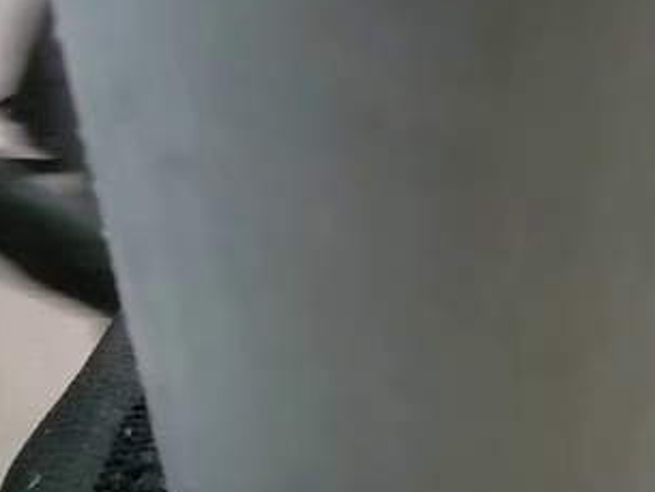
### Estimate the camera's range to the leg @ (x=488, y=142).
5.0 centimeters

### Along the viewing direction, how far away is pixel (x=544, y=235)?
5.3 centimeters

### How far is pixel (x=129, y=488) away from the leg @ (x=488, y=142)?
3.6 centimeters

### Between pixel (x=583, y=278) and pixel (x=366, y=372), how far is it?
1.6 centimeters

